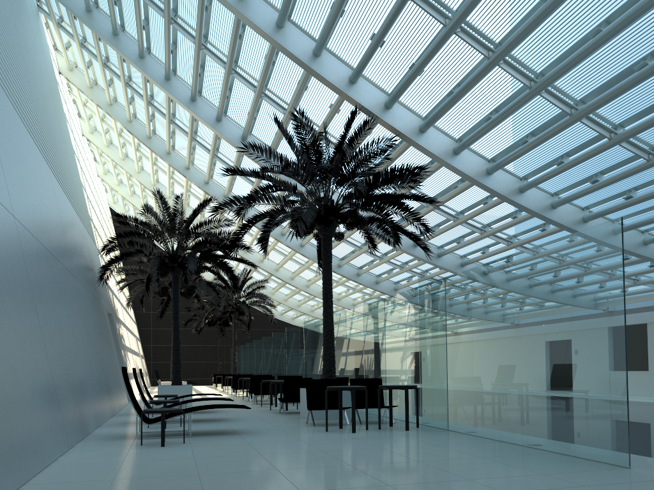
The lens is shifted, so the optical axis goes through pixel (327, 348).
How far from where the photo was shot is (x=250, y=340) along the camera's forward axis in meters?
42.5

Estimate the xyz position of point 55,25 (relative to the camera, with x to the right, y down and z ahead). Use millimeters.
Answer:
(-9397, -11217, 19299)

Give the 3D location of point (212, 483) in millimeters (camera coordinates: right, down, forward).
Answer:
(-1081, 1279, 5252)

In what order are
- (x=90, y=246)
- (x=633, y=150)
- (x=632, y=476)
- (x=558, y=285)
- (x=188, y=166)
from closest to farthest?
1. (x=632, y=476)
2. (x=558, y=285)
3. (x=633, y=150)
4. (x=90, y=246)
5. (x=188, y=166)

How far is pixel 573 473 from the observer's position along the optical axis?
5.59m

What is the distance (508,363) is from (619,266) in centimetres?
229

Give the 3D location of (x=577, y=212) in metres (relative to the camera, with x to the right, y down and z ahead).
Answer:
(6.25, -3.39, 13.88)

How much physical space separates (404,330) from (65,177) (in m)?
10.6

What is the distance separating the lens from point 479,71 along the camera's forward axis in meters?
10.3

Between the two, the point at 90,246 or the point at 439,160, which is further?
the point at 90,246

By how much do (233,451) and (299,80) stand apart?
9917mm

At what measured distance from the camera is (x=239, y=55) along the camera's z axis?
47.6 feet

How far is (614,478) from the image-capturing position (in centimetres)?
528

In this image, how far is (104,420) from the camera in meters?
11.8

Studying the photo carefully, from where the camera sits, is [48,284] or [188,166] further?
[188,166]

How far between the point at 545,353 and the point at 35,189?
29.2 feet

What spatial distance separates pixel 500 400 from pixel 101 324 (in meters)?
11.8

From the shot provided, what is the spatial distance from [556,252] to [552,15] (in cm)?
3180

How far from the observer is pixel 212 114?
17.6 metres

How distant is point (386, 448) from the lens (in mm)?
7436

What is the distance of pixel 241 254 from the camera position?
2987cm

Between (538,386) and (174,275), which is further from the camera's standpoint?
(174,275)

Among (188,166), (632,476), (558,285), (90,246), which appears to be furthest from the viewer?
(188,166)
